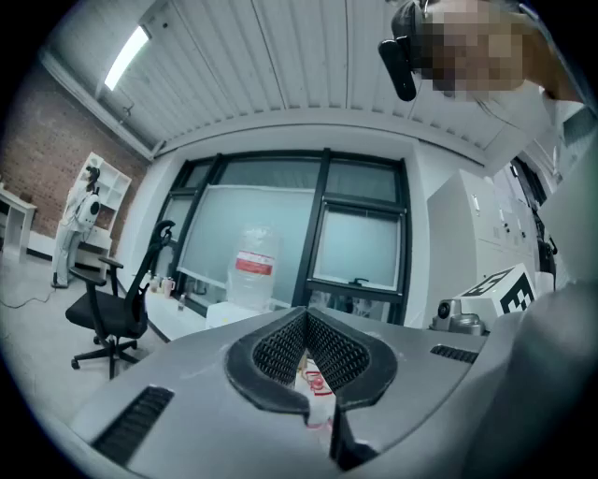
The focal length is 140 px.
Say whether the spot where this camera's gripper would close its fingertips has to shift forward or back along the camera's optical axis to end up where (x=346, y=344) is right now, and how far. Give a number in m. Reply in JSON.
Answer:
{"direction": "back", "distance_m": 0.046}

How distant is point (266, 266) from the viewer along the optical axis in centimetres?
70.6

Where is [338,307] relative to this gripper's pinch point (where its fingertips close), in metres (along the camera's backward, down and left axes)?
(-1.051, 0.550, -0.307)

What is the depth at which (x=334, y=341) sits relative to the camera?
0.073 m

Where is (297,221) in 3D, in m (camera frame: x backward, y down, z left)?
(-1.387, -0.177, 0.053)

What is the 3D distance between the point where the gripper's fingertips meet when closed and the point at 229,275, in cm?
71.2

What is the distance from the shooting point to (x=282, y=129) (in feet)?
4.491

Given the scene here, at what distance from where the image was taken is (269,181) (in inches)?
64.41

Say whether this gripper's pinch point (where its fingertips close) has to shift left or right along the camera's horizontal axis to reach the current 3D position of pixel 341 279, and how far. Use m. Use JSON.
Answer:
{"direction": "right", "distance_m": 0.326}

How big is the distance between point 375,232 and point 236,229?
1.432 meters

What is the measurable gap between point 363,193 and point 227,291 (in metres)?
1.464

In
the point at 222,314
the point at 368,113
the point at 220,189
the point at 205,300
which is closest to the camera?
the point at 222,314

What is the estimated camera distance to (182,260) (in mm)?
1536

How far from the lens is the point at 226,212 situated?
157.8 centimetres

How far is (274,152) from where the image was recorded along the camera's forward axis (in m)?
1.687

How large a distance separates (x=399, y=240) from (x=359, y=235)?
382 millimetres

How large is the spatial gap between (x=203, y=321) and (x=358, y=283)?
5.100 feet

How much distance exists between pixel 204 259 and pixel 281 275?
100.9 cm

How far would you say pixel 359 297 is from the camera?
1.074 meters

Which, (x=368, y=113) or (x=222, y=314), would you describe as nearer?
(x=222, y=314)

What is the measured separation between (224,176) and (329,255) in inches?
72.66

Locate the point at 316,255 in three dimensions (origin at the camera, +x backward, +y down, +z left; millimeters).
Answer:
(-1238, 148, -118)

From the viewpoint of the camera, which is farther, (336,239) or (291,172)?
(291,172)

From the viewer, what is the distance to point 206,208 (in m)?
1.664

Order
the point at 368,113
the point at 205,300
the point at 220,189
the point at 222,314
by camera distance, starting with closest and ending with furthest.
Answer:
the point at 222,314, the point at 368,113, the point at 205,300, the point at 220,189

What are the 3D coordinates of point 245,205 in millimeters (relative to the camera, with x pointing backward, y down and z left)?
(-1551, -393, 669)
